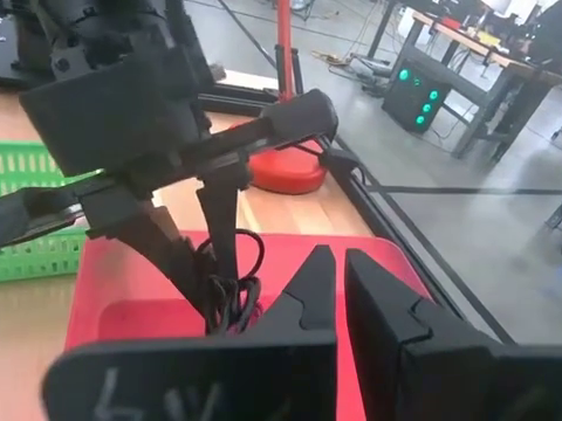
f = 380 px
**Hey, which is nearer the camera, the point at <341, 69> or the point at <467, 172>?
A. the point at <341, 69> B. the point at <467, 172>**
B

**When you look at this photo, can you tell me which of the two, the point at <475, 152> or the point at <423, 206>, is positioned farther away from the camera that took it?
A. the point at <423, 206> B. the point at <475, 152>**
B

**Which is at a greater distance from the camera, the point at <480, 226> or the point at <378, 69>?
A. the point at <480, 226> B. the point at <378, 69>**
B

**Camera distance of the point at <527, 89>?
A. 5.4 feet B. 42.0 feet C. 10.7 feet D. 21.2 feet**
C

**I need the actual distance from the point at <423, 206> to the point at <378, 69>, not the on-screen one.
A. 4.4 feet B. 6.8 feet**
B

